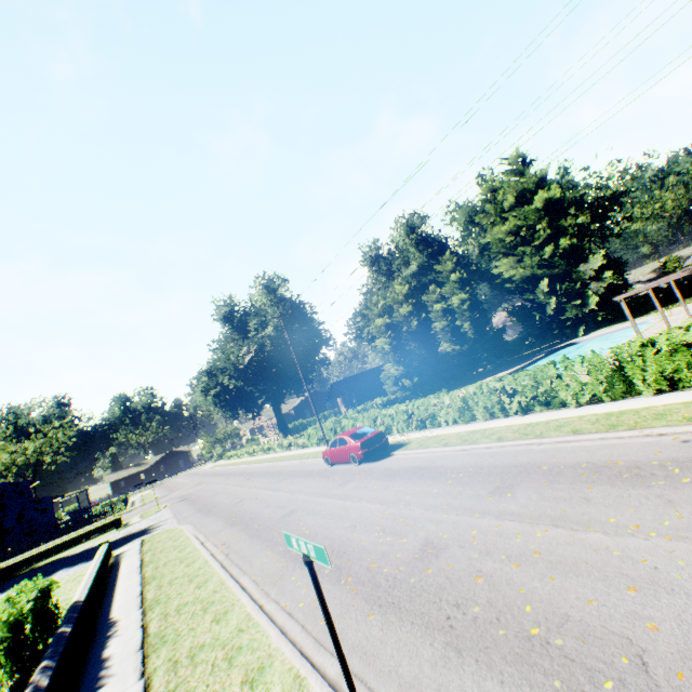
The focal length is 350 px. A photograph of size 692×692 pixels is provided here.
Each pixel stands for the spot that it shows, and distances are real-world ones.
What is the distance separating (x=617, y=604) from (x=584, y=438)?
6444 millimetres

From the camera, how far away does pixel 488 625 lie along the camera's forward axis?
4.64 meters

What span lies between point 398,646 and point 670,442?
734 centimetres

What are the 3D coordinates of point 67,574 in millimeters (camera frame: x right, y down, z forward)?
(-14635, 12021, 18188)

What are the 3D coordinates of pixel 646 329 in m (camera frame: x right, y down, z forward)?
(22.67, -1.27, 26.14)

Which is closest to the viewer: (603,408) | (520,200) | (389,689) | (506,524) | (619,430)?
(389,689)

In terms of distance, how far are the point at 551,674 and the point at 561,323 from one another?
1829 inches

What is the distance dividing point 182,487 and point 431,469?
4328 centimetres

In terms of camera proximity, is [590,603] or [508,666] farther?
[590,603]

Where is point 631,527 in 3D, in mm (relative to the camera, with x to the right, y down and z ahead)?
(4501, 2850, 5445)

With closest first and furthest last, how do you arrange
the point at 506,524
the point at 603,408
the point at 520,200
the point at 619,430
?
the point at 506,524
the point at 619,430
the point at 603,408
the point at 520,200

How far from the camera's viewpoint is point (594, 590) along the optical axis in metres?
4.53

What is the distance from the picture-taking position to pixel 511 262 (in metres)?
46.1

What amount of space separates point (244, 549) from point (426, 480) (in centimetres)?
641

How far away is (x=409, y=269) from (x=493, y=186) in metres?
15.2

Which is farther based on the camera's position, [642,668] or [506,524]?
[506,524]

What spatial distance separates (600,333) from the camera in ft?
118

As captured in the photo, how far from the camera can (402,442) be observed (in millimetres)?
18375

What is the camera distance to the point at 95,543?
25.3 metres

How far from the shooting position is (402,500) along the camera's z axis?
10391 millimetres

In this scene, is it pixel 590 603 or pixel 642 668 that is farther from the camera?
pixel 590 603

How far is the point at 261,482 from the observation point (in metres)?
23.8

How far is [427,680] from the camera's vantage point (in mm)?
4184
